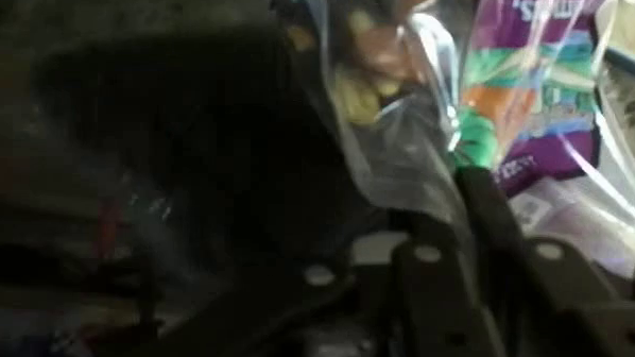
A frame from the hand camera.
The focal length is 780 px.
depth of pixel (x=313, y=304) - 4.6in.
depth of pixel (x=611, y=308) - 4.2in.
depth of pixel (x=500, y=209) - 5.7in.
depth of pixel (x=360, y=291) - 4.9in.
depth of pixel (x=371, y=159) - 6.1in.
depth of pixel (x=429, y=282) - 4.7in.
